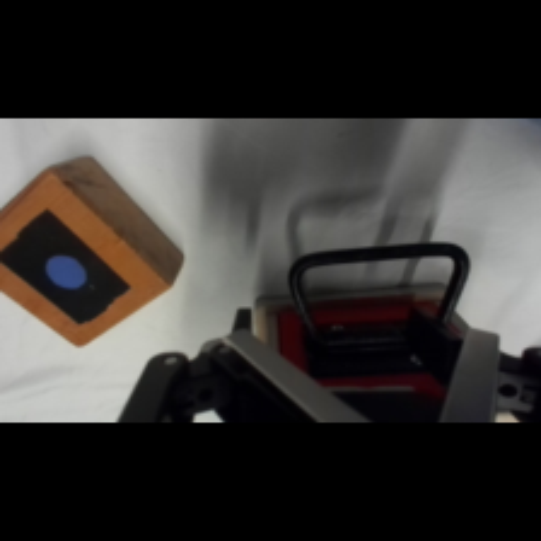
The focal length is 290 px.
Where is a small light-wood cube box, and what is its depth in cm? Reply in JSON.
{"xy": [78, 252], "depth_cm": 17.1}
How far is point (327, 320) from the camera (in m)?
0.218
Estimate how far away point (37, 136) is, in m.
0.175
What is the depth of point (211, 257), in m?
0.217
